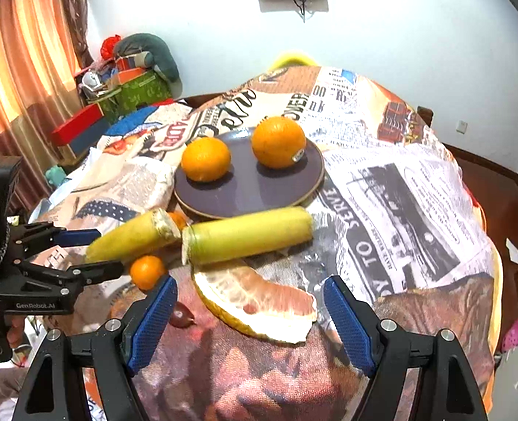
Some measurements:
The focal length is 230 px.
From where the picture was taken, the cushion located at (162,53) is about 49.6 inches away.
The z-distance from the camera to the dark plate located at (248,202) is 10.2 inches.
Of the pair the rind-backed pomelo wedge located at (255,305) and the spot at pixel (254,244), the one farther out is the spot at pixel (254,244).
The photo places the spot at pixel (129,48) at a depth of 46.1 inches.
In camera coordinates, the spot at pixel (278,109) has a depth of 18.3 inches.
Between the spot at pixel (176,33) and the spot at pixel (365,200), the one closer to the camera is the spot at pixel (365,200).
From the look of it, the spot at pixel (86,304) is 6.6 inches from the camera.
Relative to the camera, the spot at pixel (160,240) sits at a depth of 7.0 inches.
